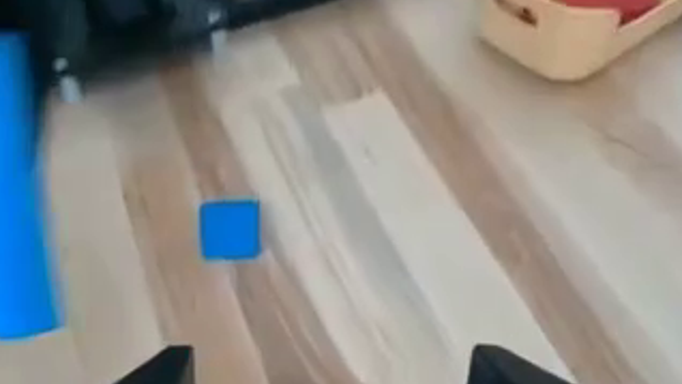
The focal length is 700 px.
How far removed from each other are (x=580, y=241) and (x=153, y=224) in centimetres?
23.1

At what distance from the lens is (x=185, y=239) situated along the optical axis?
381 millimetres

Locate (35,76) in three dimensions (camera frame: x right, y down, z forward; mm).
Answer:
(-81, -31, 179)

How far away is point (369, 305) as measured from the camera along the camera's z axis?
35.0 cm

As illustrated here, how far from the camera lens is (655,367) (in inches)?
12.80

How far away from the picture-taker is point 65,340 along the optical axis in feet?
1.110

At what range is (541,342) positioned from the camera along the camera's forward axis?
33.4 centimetres

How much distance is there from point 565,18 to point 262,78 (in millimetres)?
187

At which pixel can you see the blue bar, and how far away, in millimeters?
[1, 192], 170 millimeters

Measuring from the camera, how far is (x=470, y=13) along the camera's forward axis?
507 mm

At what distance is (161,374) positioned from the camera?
0.089 metres

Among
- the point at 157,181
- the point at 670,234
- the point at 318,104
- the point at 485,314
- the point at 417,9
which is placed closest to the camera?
the point at 485,314

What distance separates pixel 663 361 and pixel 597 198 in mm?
99

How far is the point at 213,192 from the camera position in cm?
40.3

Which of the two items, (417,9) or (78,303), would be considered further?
(417,9)

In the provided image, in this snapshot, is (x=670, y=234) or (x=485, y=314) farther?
(x=670, y=234)

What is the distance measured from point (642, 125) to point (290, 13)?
246mm

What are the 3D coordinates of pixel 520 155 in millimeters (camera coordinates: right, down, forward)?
(101, -20, 415)
